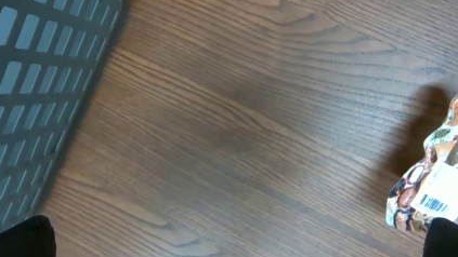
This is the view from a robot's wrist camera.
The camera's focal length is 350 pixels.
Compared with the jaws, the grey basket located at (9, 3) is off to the left.
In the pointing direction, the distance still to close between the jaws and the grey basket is 6.8 inches.
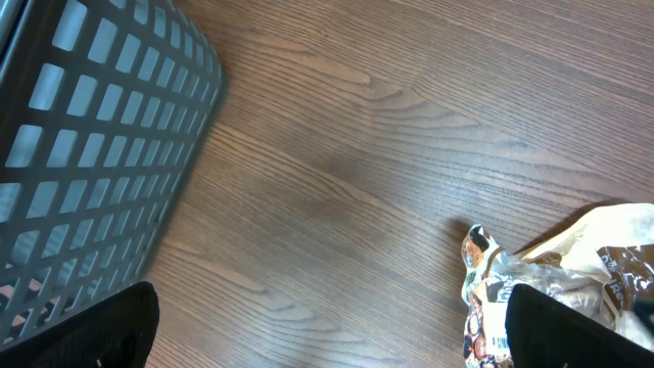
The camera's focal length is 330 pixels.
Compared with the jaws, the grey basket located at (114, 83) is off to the left.
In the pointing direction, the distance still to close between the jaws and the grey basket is 6.8 inches.
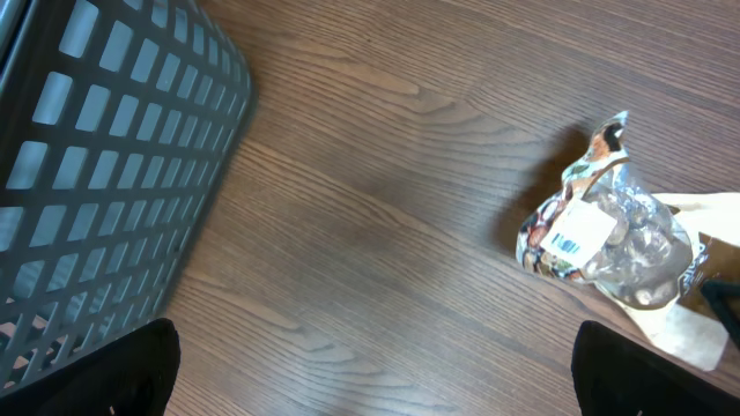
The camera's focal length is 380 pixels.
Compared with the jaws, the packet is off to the right.
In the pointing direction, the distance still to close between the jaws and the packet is 8.0 inches.
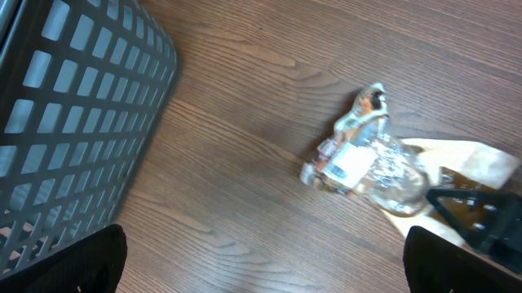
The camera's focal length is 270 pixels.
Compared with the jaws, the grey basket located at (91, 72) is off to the left.
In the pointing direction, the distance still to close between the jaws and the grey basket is 6.9 inches.
